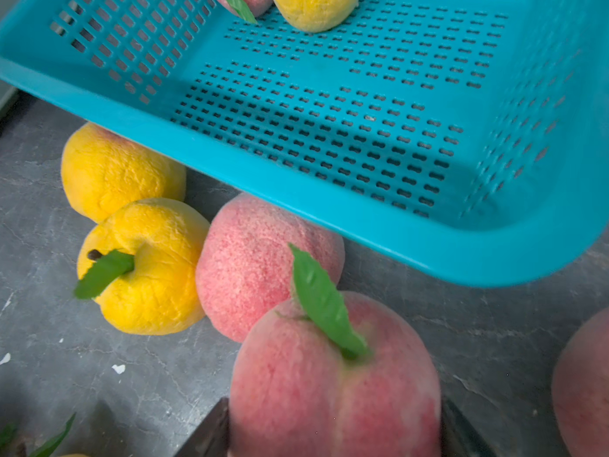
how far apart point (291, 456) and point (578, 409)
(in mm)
Around 110mm, point to point.
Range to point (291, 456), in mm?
Close to 76mm.
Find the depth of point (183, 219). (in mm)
It's about 179mm away.
